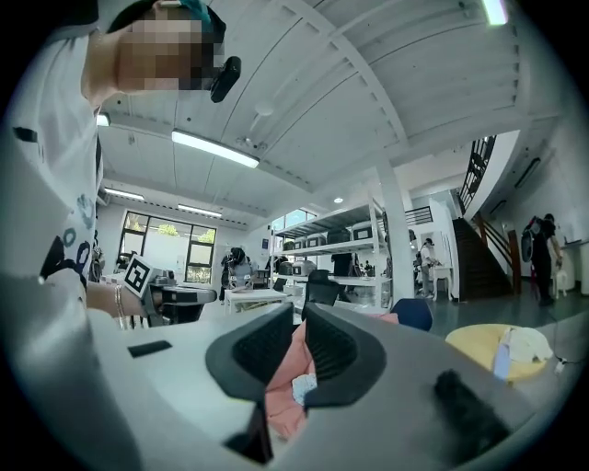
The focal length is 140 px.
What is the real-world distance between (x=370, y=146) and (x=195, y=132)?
2.60m

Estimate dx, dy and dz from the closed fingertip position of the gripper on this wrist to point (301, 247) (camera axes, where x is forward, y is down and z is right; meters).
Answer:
(2.172, 0.163, 0.056)

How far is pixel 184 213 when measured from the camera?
419.7cm

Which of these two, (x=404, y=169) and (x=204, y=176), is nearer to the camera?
(x=204, y=176)

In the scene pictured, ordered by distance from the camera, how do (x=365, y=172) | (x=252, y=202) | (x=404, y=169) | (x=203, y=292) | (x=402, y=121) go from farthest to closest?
(x=404, y=169)
(x=252, y=202)
(x=365, y=172)
(x=402, y=121)
(x=203, y=292)

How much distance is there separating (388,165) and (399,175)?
18.812 feet

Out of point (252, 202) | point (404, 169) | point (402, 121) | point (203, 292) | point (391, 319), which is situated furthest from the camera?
point (404, 169)

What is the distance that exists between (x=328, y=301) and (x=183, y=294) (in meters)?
1.43

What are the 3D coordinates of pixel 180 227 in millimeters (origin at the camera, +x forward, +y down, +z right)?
(4189, -263, -4297)

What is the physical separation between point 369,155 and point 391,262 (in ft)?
5.53

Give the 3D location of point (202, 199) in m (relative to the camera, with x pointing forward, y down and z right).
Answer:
(3.063, -0.906, -2.420)

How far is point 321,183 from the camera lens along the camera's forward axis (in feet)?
8.87

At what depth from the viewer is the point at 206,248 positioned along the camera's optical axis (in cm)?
476.2

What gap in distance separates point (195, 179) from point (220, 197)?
869 millimetres

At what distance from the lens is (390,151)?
1.67 metres

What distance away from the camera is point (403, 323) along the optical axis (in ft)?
3.42

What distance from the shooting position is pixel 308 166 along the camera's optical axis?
236.3 centimetres

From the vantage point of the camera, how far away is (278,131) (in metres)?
1.61

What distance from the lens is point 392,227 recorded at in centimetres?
156.5

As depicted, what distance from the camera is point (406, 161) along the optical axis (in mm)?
1627

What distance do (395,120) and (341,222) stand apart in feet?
5.01

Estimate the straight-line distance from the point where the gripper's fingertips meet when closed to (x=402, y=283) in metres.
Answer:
1.82

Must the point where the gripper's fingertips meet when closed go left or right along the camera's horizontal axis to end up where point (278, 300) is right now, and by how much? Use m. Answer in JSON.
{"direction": "left", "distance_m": 0.290}

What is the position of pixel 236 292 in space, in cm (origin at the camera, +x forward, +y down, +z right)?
(180.4, 83.2, -89.1)

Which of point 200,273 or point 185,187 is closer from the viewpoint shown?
point 185,187

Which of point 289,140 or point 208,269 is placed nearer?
point 289,140

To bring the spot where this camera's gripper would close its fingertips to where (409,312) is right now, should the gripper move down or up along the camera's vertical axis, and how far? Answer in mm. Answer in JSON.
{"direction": "down", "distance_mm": 721}
